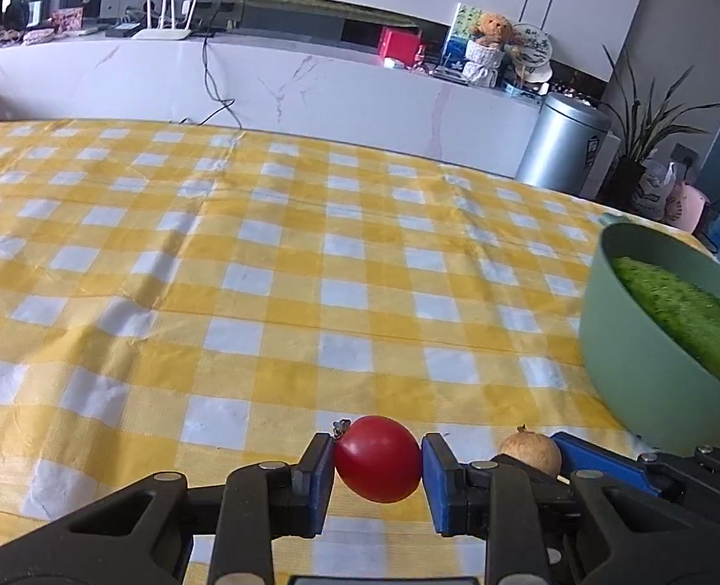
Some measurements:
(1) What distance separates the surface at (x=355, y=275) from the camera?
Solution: 33 cm
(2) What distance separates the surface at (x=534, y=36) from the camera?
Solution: 167 cm
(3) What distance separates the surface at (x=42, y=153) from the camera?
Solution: 40 cm
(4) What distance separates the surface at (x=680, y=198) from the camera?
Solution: 189 cm
